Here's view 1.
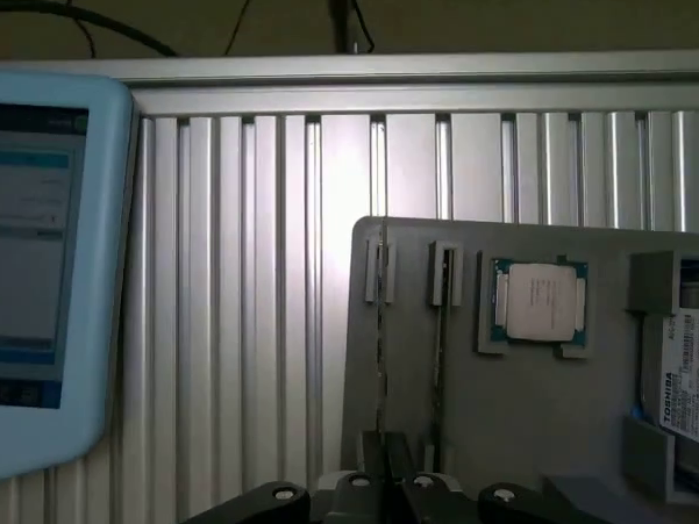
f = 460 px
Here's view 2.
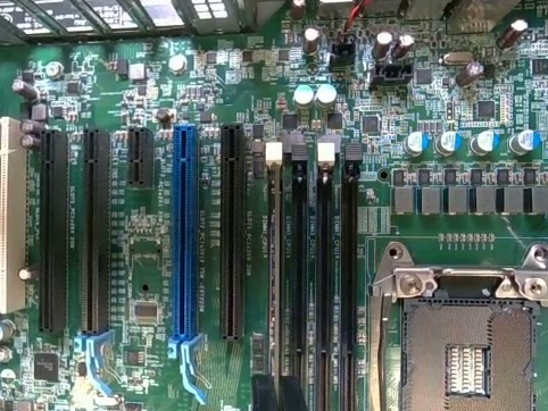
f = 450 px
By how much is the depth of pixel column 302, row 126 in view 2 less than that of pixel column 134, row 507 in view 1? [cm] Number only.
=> 7.2
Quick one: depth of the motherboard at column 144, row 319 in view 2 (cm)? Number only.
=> 19.5
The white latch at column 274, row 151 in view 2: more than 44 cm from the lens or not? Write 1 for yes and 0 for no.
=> 0
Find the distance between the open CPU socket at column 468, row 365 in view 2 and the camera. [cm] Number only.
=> 18.5
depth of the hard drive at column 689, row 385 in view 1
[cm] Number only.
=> 21.6
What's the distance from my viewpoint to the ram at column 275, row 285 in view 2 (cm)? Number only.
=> 18.9
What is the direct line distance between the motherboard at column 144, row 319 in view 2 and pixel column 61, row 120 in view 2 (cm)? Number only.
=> 9.9
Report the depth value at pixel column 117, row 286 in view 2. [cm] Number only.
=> 19.7
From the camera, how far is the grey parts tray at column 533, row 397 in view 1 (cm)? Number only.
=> 26.0
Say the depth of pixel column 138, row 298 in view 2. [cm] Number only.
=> 19.6
